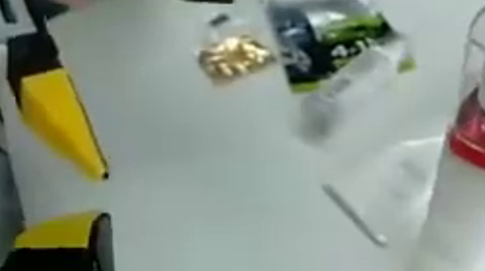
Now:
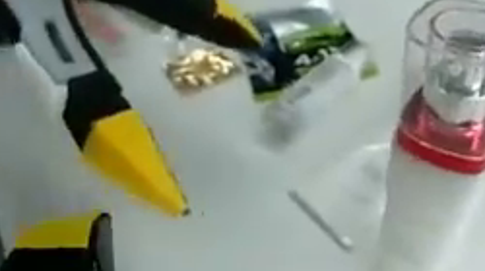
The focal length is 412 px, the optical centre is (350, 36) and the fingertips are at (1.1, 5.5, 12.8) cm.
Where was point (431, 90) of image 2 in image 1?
out of view
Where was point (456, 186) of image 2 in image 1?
out of view
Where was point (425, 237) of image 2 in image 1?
[467, 237]
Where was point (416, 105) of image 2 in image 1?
[470, 108]
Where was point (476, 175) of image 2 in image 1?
out of view
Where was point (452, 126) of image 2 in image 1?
out of view
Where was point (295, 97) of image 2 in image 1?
[334, 90]
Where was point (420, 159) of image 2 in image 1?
[470, 162]
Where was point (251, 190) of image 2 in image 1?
[281, 182]
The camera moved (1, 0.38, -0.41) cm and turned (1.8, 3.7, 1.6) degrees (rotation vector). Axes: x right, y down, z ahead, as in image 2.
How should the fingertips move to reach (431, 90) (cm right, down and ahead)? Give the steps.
Match in image 1: out of view, so can't triangulate
Depth by eye ≈ 13.7 cm
Right of the camera = (x − centre x) × depth ÷ focal length = (431 − 350) × 13.7 ÷ 412 = 2.7 cm
Down from the camera = (y − centre y) × depth ÷ focal length = (90 − 36) × 13.7 ÷ 412 = 1.8 cm
Offset = (right, down, depth) − fingertips = (2.7, 1.8, 13.7) − (1.1, 5.5, 12.8) = (1.6, -3.7, 0.9) cm
If I closed now, would that point be between the fingertips? no
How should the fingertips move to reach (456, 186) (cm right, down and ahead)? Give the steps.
Match in image 1: out of view, so can't triangulate
Depth by eye ≈ 13.8 cm
Right of the camera ≈ 3.8 cm
Down from the camera ≈ 5.4 cm
Offset = (right, down, depth) − fingertips = (3.8, 5.4, 13.8) − (1.1, 5.5, 12.8) = (2.7, -0.1, 1.0) cm
If I closed now, would that point be between the fingertips? maybe
